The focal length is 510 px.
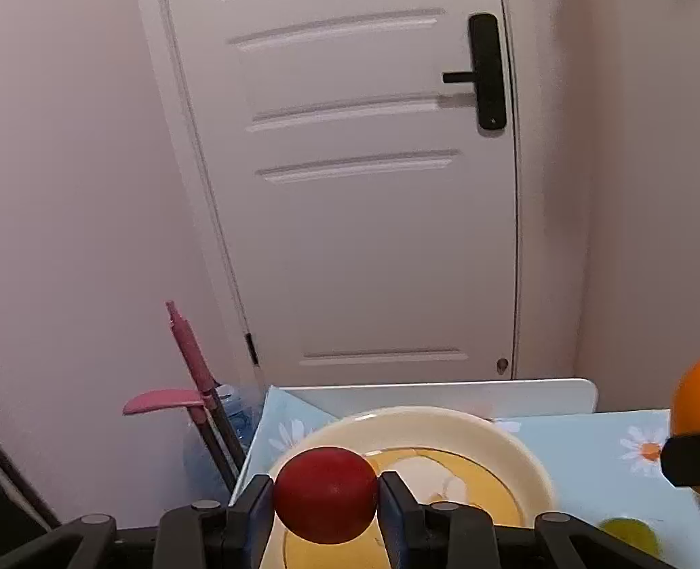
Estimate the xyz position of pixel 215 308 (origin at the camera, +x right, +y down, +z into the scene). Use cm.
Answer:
(-37.7, 6.3, 139.3)

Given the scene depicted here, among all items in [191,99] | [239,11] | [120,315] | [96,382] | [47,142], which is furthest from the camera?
[191,99]

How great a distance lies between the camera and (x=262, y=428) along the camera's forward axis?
364mm

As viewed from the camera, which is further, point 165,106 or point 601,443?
point 165,106

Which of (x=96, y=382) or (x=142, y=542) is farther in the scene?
(x=96, y=382)

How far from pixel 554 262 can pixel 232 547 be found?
1289 mm

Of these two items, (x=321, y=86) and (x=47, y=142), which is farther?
(x=321, y=86)

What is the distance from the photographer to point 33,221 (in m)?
0.714

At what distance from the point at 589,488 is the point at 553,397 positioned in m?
0.084

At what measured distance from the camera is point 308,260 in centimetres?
133.6

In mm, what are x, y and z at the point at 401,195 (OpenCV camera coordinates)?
(126, -219, 1225)

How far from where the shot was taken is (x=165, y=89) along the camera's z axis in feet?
3.751

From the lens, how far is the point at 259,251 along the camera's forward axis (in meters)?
1.340

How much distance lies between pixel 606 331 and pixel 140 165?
115.1 cm

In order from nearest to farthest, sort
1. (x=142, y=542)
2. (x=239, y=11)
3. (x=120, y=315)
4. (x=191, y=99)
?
(x=142, y=542)
(x=120, y=315)
(x=239, y=11)
(x=191, y=99)

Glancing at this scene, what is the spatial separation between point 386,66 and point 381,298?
610mm

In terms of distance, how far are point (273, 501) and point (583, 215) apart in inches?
48.47

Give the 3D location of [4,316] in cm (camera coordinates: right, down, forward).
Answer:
(-51.4, 2.7, 63.1)

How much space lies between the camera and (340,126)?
116.5cm

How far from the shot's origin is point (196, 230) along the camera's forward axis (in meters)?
1.313

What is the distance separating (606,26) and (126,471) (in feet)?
4.413

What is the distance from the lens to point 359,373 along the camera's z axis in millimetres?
1490

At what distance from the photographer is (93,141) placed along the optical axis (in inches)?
34.89
